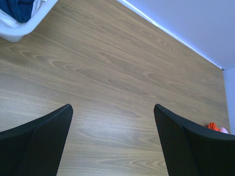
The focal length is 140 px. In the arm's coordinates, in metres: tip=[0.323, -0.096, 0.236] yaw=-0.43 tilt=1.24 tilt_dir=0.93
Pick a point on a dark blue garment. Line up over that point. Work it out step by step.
Dark blue garment: pixel (20, 7)
Going straight down, the gripper lands at: (66, 123)
Gap right in the image ≈ -0.121 m
Gap up in the image ≈ 0.203 m
Image right, in the arm's axes = (cos(yaw), sin(yaw)) = (cos(-0.43), sin(-0.43)) = (0.909, -0.417)
Image up, in the arm's axes = (-sin(yaw), cos(yaw)) = (0.417, 0.909)
Move = gap right × image right + gap up × image up = -0.121 × (0.909, -0.417) + 0.203 × (0.417, 0.909) = (-0.025, 0.235) m
New position = tip + move = (0.323, -0.096) + (-0.025, 0.235) = (0.298, 0.139) m
Length of the move = √((-0.025)² + 0.235²) = 0.236 m
Lined up before moving (within 0.02 m)? 0.236 ≥ 0.02, so no
